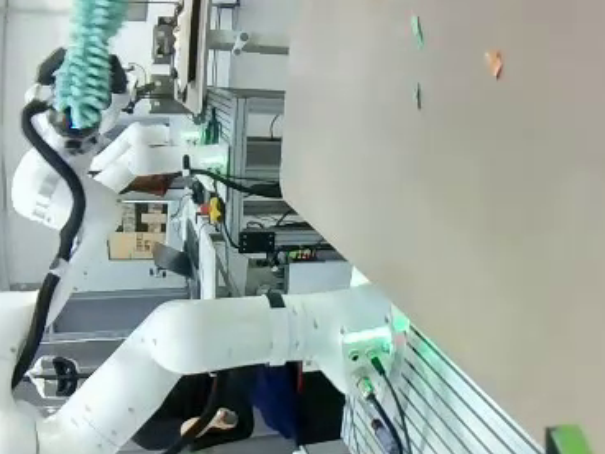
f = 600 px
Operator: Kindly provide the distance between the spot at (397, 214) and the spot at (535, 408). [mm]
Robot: Roughly 289 millimetres in a straight line.
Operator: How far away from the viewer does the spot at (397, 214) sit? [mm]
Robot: The depth is 670 millimetres.
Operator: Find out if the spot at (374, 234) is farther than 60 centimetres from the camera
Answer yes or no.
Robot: Yes.
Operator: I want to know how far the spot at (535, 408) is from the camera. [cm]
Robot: About 44.3 centimetres.
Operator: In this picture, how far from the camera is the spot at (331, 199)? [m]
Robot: Its depth is about 0.870 metres.
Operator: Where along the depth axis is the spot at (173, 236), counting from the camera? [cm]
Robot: Roughly 280.1 centimetres from the viewpoint.
